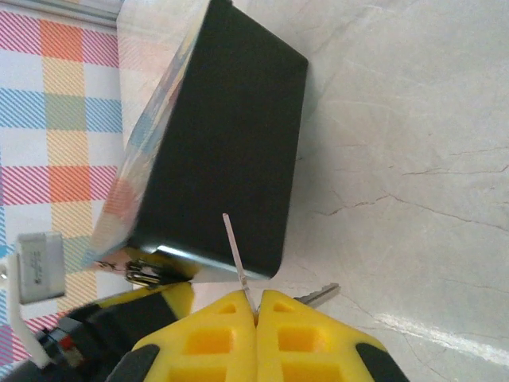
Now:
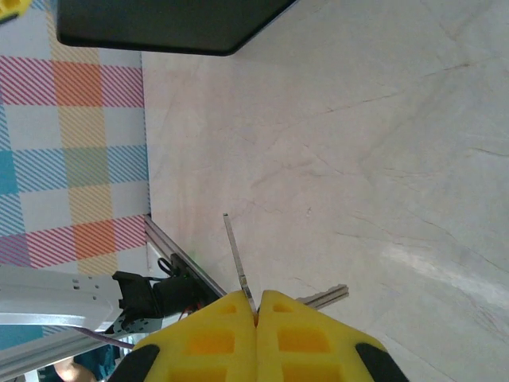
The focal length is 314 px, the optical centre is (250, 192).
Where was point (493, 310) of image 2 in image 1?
hidden
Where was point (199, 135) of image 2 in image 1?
hidden
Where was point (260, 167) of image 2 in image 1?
hidden
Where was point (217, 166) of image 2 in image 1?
hidden
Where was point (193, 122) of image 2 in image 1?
hidden
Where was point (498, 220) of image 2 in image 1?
[335, 259]
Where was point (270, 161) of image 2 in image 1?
hidden
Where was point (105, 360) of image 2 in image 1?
out of view
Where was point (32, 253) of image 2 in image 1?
[15, 344]
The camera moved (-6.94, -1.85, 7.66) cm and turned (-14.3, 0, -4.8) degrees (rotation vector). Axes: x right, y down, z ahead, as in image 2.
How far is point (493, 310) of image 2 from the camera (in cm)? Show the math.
Match in image 1: hidden, so can't triangulate
Estimated depth ~ 17.0 cm
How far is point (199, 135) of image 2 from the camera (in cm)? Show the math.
Match in image 1: hidden, so can't triangulate
Estimated depth ~ 45.9 cm
